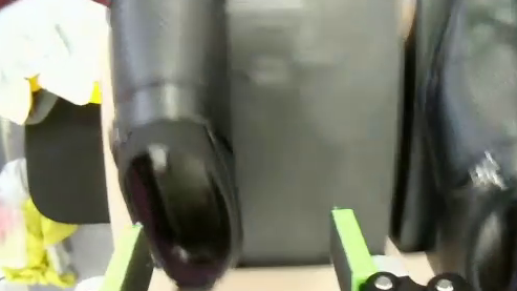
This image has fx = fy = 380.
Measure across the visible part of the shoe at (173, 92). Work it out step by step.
Physical size ≈ 7.1 cm
Edges: (114, 97), (229, 89)
Apparent size = sqrt((229 - 114)^2 + (97 - 89)^2) = 115 px
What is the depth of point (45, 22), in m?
0.672
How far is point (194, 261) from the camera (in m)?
0.235
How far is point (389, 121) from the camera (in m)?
0.283
